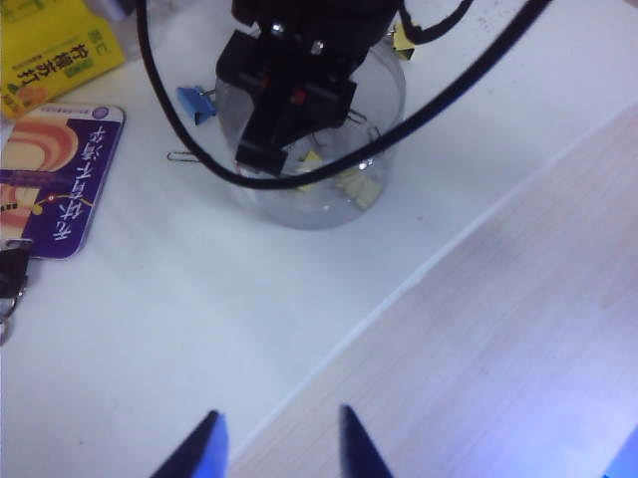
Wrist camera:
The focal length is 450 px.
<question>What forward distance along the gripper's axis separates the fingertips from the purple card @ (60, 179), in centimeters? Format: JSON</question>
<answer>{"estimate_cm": 19.6}</answer>
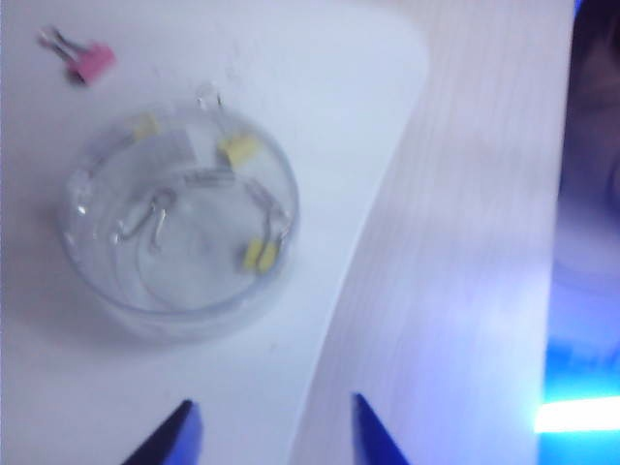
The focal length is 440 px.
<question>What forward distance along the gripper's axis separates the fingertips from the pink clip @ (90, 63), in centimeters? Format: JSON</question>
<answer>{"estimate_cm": 22.2}</answer>
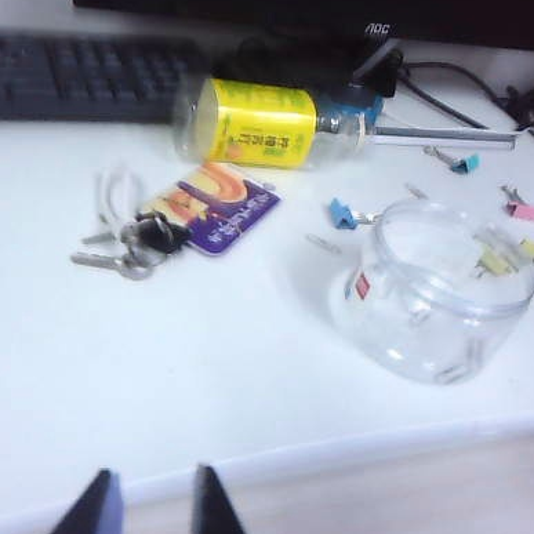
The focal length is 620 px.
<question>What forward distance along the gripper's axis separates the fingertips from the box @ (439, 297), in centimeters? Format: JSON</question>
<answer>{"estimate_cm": 22.3}</answer>
